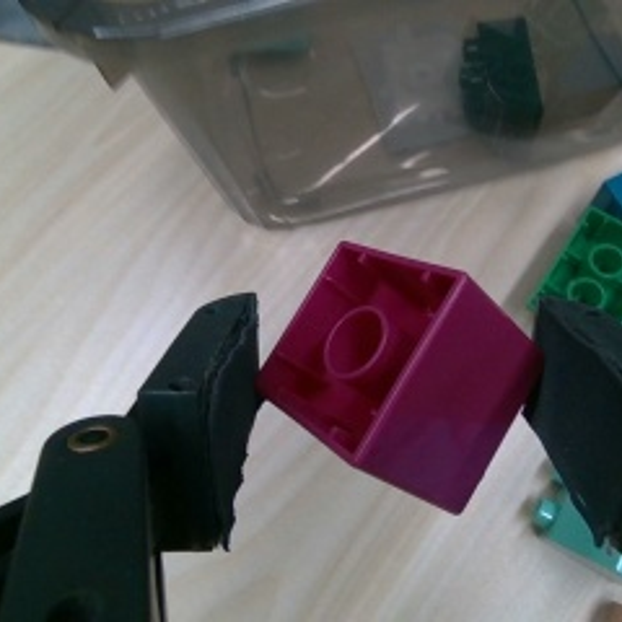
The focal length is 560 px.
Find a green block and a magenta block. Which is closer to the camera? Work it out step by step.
Green block: at (605, 268), depth: about 21.1 cm
Magenta block: at (403, 369), depth: about 8.5 cm
Compare the depths: 8.5 < 21.1
Closer to the camera: magenta block
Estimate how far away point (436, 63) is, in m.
0.159
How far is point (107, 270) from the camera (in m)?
0.242
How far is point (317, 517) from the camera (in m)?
0.202
